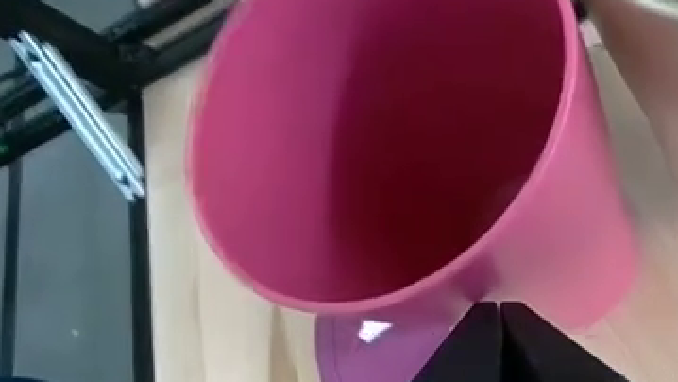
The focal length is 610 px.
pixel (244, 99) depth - 0.134 meters
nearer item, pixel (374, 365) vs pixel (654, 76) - pixel (654, 76)
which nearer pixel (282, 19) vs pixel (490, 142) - pixel (282, 19)
